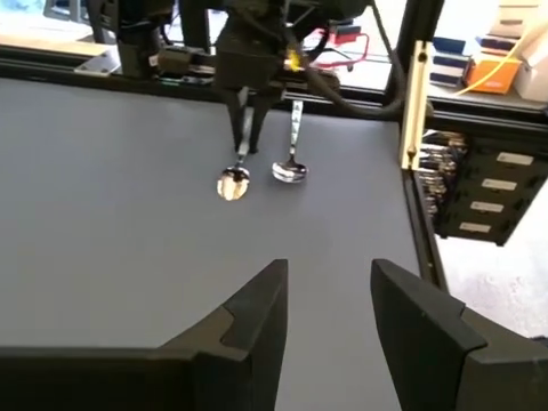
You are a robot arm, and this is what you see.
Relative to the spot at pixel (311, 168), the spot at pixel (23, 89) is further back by 11.2cm.
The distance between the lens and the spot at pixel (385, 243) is 31.8cm.
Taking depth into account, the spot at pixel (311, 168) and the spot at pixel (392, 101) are 16.7cm apart.
